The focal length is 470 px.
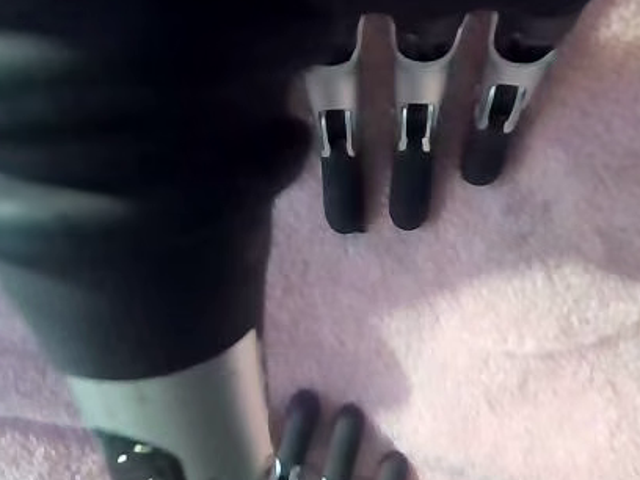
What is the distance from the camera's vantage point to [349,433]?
14.7 centimetres

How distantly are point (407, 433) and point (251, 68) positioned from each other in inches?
5.28

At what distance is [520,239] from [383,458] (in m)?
0.084

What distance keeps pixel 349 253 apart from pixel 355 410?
0.173 ft

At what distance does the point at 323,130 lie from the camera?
118 mm

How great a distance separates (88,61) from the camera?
4.5 cm

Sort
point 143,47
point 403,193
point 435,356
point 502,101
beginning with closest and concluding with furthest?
point 143,47, point 502,101, point 403,193, point 435,356

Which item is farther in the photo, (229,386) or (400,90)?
(400,90)

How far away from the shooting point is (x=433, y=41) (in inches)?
3.58

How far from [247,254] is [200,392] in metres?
0.020

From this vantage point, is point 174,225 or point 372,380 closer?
point 174,225

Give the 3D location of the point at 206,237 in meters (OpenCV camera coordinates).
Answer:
(-0.013, 0.000, 0.056)

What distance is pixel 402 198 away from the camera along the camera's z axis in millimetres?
126

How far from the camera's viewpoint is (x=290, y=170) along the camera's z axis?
0.062 m

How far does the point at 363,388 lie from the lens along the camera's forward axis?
154mm

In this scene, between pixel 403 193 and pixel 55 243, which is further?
pixel 403 193

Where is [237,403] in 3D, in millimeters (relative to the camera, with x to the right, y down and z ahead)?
(-12, 23, 67)

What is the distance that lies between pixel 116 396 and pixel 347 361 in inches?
3.99

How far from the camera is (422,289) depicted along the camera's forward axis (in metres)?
0.144

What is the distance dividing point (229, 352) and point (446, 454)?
11.6 cm

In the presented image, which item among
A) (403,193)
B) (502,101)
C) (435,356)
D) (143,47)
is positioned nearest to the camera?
(143,47)

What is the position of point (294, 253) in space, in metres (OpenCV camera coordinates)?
(-0.008, 0.004, 0.152)

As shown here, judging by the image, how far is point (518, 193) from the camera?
12.4 centimetres
